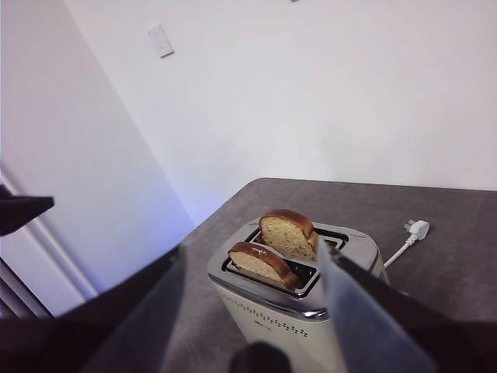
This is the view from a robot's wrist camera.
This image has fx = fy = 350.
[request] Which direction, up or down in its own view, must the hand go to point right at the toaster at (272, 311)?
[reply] Move down in the image.
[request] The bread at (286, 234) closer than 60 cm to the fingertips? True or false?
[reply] true
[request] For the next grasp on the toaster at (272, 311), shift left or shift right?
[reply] Right.
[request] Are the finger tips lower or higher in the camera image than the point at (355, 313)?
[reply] In the camera image, the finger tips appear higher than the point at (355, 313).
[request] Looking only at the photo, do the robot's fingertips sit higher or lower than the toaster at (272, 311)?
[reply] In the photo, the robot's fingertips appear higher than the toaster at (272, 311).
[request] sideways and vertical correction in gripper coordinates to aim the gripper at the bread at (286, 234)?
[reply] It's 4.8 cm to the right and 18.1 cm down in the gripper's frame.
